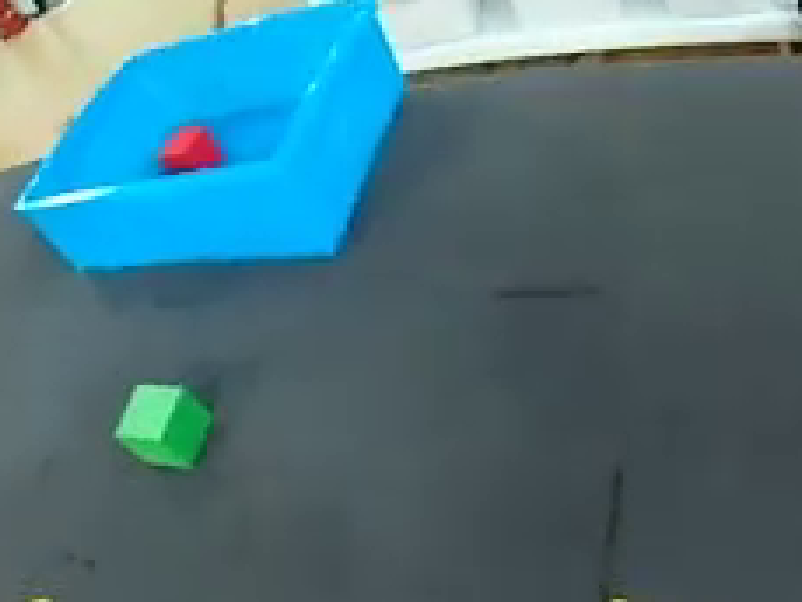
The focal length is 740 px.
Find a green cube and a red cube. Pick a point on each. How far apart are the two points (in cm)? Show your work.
Green cube: at (162, 425), depth ≈ 33.9 cm
Red cube: at (187, 152), depth ≈ 47.5 cm
Gap across the image ≈ 17.1 cm
Depth gap = 47.5 - 33.9 = 13.6 cm
Straight-line distance = √(gap across the image² + depth gap²) = √(17.1² + 13.6²) = 21.8 cm
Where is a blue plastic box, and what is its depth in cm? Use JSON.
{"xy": [236, 222], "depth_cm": 39.9}
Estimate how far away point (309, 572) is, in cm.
29.5
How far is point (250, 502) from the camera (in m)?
0.33
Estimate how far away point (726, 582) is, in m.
0.23
